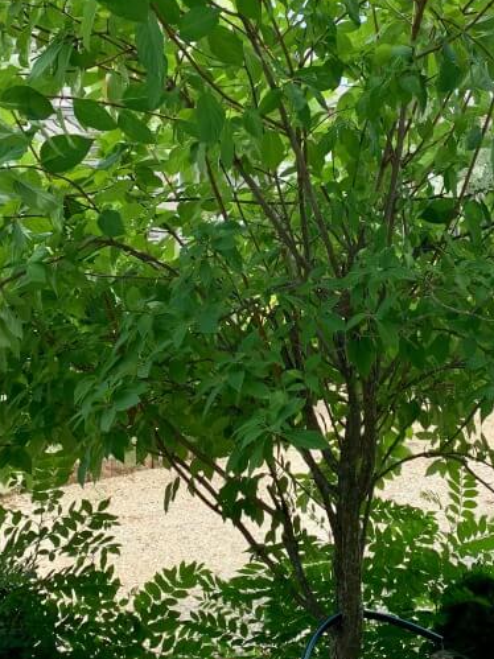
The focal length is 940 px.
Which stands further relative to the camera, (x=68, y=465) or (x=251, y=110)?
(x=68, y=465)

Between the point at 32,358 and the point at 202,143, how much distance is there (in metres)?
0.68

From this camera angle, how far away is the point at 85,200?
1755 millimetres

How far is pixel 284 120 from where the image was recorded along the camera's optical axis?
4.95 feet

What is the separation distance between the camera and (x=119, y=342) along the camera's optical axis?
1.47 m

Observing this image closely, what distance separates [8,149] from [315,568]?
171 centimetres

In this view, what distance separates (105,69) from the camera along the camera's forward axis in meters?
1.58

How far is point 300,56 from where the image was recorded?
1.56 m

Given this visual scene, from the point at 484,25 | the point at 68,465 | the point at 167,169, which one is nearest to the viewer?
the point at 484,25

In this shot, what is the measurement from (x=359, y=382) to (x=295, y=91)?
70 centimetres

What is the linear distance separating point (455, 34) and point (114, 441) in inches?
34.6

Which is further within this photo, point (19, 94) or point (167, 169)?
point (167, 169)

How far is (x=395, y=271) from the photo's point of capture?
1.30m

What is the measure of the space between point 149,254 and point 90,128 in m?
0.53

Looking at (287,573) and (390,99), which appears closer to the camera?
(390,99)

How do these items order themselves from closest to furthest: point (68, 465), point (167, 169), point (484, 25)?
point (484, 25)
point (167, 169)
point (68, 465)

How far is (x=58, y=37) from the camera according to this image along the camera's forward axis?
134cm

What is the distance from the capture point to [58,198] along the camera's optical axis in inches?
55.1

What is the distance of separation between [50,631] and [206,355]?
4.28ft

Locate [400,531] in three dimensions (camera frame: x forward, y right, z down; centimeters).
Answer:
(280, 45, 58)

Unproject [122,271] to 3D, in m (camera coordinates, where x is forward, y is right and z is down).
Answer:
(1.89, -0.25, -0.12)

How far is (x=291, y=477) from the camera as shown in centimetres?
223

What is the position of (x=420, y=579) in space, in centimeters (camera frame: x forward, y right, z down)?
(263, 48, 67)
